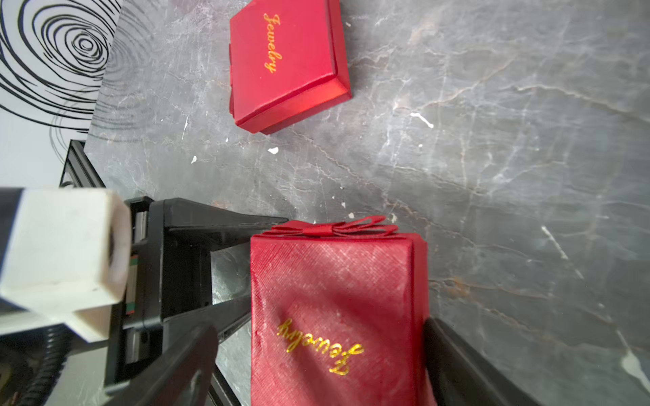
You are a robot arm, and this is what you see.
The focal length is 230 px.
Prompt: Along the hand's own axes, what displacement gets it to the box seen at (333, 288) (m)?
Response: 0.006 m right, 0.015 m up, 0.007 m forward

